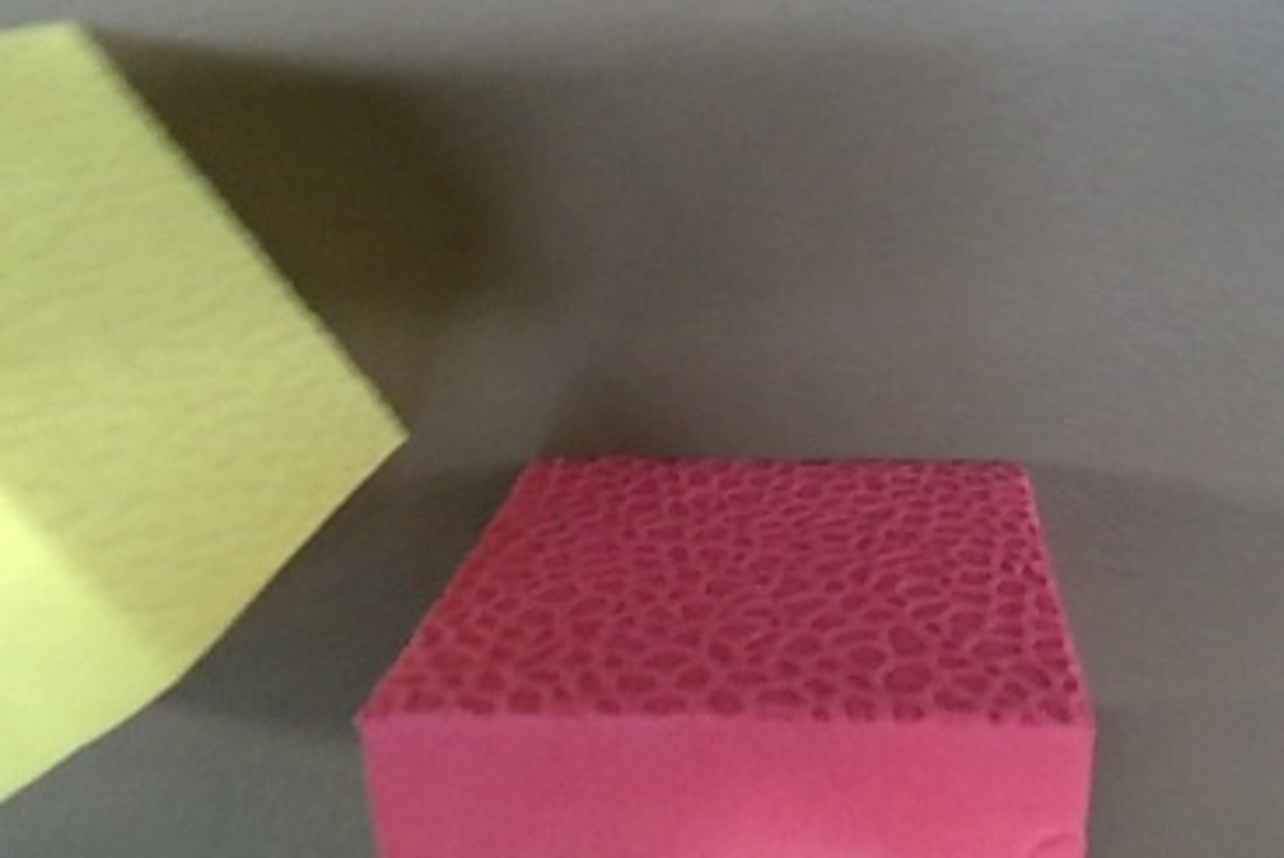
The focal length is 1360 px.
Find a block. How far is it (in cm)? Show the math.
Location: (725, 747)
Edge pixels: (379, 838), (1082, 838)
Size in pixels = 1082 − 379 = 703 px
Actual size ≈ 5.9 cm
Depth = focal length × actual size ÷ size in pixels = 1360 × 5.9 ÷ 703 = 11.4 cm
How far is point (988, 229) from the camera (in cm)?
15.6
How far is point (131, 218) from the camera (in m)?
0.141
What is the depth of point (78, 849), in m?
0.182
